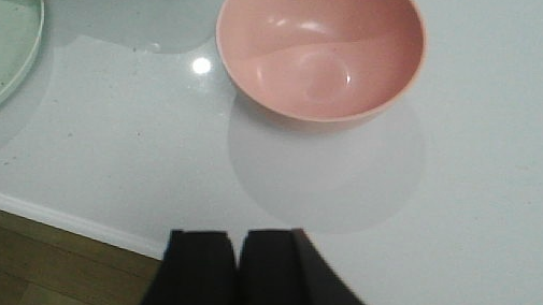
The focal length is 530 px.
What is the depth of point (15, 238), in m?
1.157
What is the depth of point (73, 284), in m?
1.103
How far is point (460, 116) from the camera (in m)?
0.375
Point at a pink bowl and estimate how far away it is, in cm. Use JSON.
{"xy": [320, 34], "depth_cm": 39.1}
